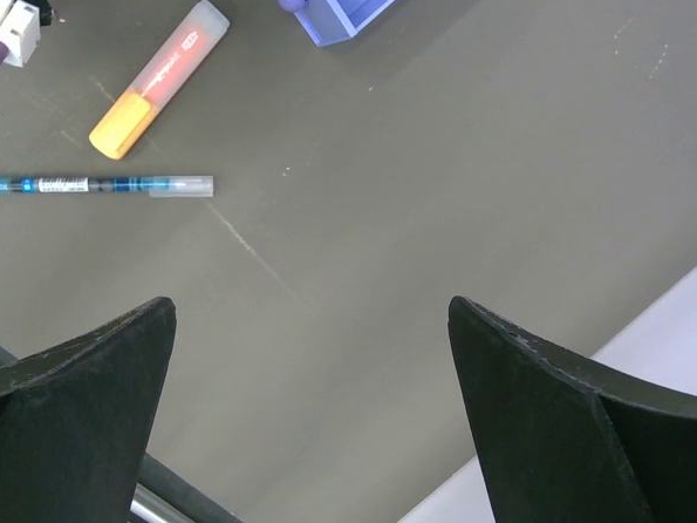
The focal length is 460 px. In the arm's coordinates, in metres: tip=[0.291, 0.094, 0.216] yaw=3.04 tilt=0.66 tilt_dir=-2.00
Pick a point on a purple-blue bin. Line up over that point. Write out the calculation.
Purple-blue bin: at (328, 7)
Going straight down, the gripper lands at: (246, 204)
Error right in the image: about 0.041 m
Error up in the image: about 0.121 m
Image right, in the arm's axes = (cos(yaw), sin(yaw)) = (cos(3.04), sin(3.04)) = (-0.995, 0.101)
Image up, in the arm's axes = (-sin(yaw), cos(yaw)) = (-0.101, -0.995)
Move = error right * image right + error up * image up = 0.041 * (-0.995, 0.101) + 0.121 * (-0.101, -0.995) = (-0.053, -0.116) m
New position = tip + move = (0.291, 0.094) + (-0.053, -0.116) = (0.238, -0.022) m
Length of the move = sqrt((-0.053)^2 + (-0.116)^2) = 0.128 m
Already lined up (within 0.02 m)? 0.128 >= 0.02, so no
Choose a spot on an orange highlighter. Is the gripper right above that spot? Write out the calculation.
Orange highlighter: at (196, 36)
Going straight down, the gripper lands at: (246, 204)
Error right in the image: about -0.030 m
Error up in the image: about 0.111 m
Image right, in the arm's axes = (cos(yaw), sin(yaw)) = (cos(3.04), sin(3.04)) = (-0.995, 0.101)
Image up, in the arm's axes = (-sin(yaw), cos(yaw)) = (-0.101, -0.995)
Move = error right * image right + error up * image up = -0.030 * (-0.995, 0.101) + 0.111 * (-0.101, -0.995) = (0.019, -0.113) m
New position = tip + move = (0.291, 0.094) + (0.019, -0.113) = (0.310, -0.019) m
Length of the move = sqrt(0.019^2 + (-0.113)^2) = 0.115 m
Lined up (within 0.02 m)? 0.115 >= 0.02, so no
